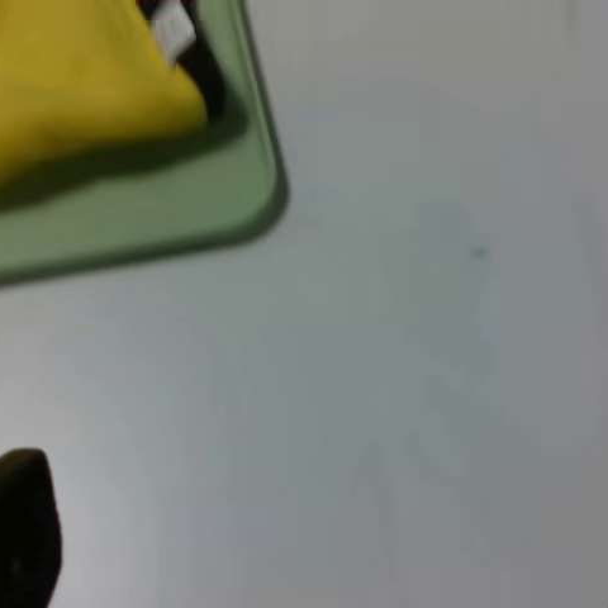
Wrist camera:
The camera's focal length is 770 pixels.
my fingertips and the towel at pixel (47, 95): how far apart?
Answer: Approx. 33.3cm
